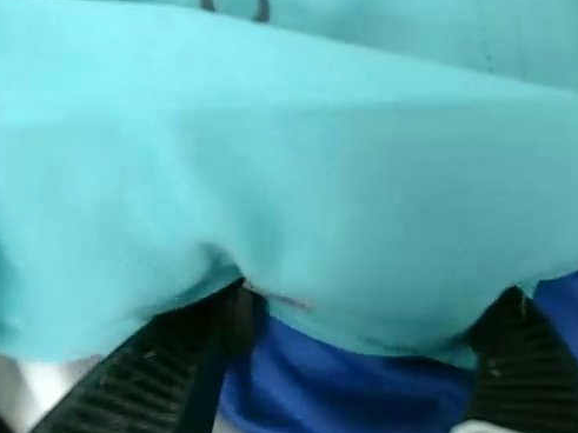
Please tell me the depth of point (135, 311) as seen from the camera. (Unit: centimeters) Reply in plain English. 11.1 centimetres, roughly.
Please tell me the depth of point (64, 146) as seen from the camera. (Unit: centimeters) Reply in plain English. 10.1 centimetres, roughly.
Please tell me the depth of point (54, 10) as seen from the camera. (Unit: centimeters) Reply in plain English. 10.0 centimetres, roughly.
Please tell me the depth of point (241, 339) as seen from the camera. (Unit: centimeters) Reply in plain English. 12.2 centimetres, roughly.
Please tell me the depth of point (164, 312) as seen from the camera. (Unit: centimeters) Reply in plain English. 11.2 centimetres, roughly.
